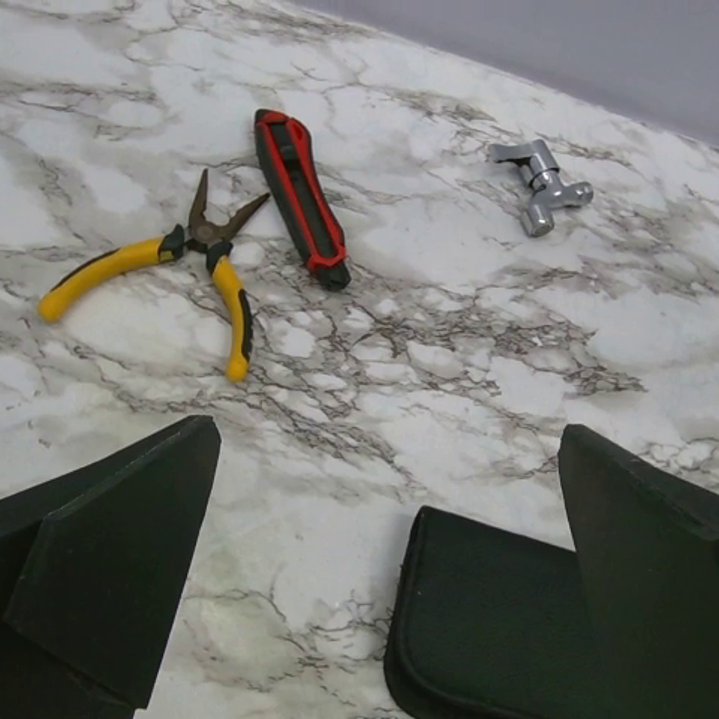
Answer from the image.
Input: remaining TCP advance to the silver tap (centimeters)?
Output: 35.5
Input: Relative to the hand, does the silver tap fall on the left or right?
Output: right
